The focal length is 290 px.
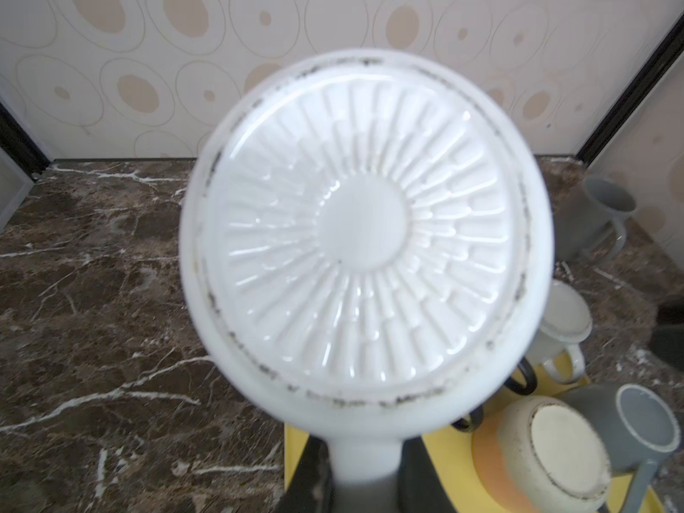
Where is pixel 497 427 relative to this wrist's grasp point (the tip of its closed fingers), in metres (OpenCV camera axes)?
(0.146, 0.104, 0.173)

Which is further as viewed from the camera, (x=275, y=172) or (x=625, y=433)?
(x=625, y=433)

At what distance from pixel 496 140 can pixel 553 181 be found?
2.335 feet

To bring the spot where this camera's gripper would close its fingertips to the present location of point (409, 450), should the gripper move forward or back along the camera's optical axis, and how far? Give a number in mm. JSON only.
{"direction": "back", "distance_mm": 31}

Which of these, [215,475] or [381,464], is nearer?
[381,464]

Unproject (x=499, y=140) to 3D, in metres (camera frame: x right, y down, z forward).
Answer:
(0.036, -0.025, 0.063)

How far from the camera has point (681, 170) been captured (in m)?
0.53

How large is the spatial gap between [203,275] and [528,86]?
0.74m

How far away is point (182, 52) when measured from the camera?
481 mm

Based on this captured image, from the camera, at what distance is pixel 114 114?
21.13 inches

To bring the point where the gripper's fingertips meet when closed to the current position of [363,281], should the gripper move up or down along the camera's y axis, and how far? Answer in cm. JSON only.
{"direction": "up", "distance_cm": 4.6}

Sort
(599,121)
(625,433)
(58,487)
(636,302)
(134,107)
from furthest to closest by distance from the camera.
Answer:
(599,121) > (134,107) > (636,302) > (58,487) > (625,433)

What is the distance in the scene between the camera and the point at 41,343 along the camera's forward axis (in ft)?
1.19

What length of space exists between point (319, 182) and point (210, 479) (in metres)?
0.34

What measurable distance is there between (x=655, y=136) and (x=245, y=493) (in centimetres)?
93.5

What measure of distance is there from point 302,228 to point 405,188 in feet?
0.09

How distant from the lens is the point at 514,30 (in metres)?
0.50

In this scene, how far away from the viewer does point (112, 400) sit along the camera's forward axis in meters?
0.33

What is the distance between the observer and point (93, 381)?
0.34 metres

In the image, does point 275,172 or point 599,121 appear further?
point 599,121

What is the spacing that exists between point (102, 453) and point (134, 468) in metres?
0.04

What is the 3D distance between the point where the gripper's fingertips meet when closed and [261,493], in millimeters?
266

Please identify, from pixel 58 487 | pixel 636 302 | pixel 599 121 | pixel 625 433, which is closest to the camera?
pixel 625 433

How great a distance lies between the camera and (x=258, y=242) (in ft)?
0.23

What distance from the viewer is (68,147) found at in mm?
568

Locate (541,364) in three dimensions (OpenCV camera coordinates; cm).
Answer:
(26.2, 13.1, 35.6)

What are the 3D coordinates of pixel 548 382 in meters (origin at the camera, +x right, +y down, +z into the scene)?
(0.270, 0.154, 0.355)
